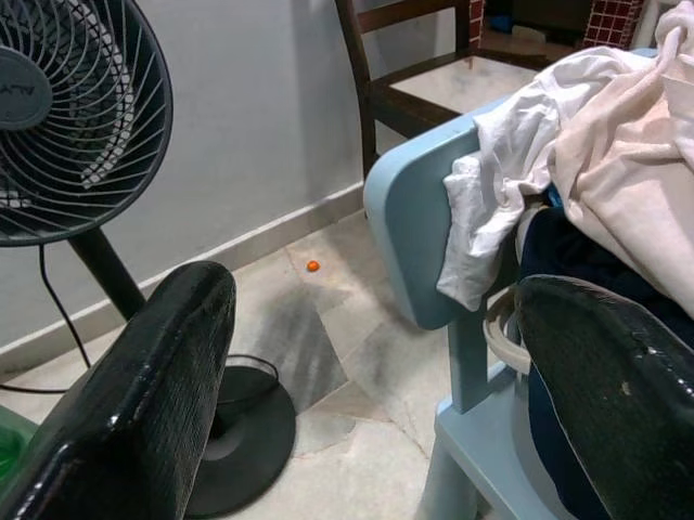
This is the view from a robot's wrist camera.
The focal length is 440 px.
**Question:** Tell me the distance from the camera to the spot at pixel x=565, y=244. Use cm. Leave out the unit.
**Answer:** 27.8

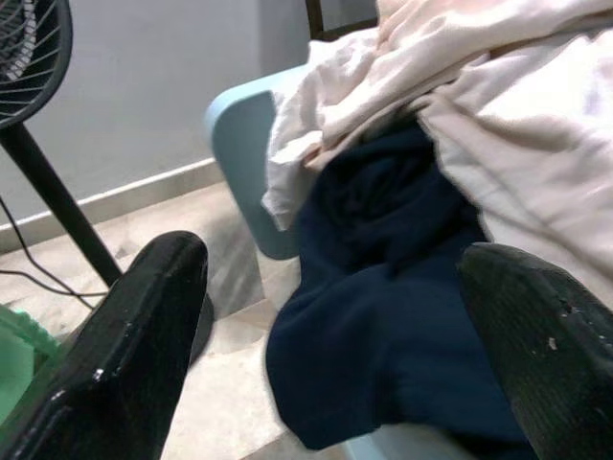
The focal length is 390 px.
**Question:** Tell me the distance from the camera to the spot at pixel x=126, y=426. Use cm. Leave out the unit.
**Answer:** 6.1

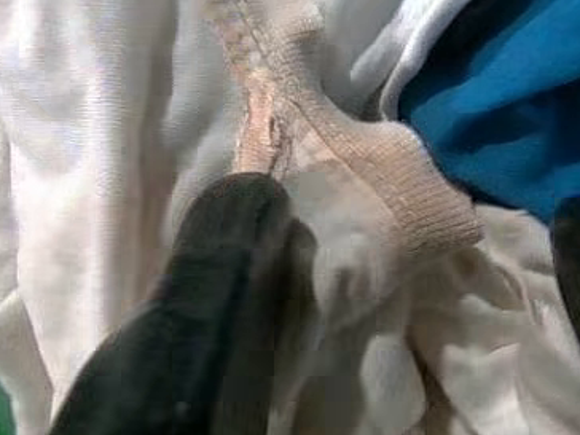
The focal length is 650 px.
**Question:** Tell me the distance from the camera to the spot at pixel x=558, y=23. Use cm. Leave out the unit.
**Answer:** 10.9

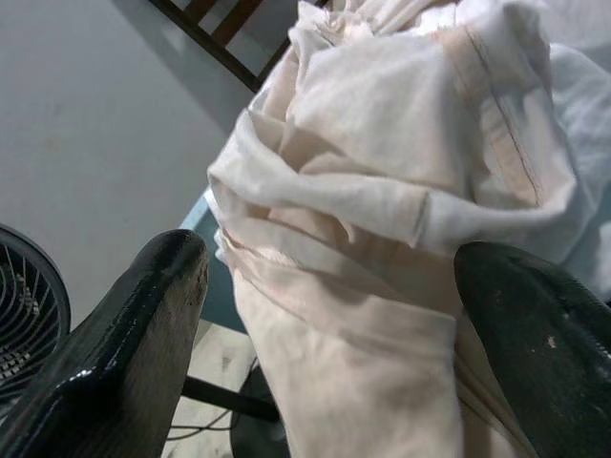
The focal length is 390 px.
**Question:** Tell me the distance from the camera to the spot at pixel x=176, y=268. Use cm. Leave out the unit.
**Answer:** 7.9

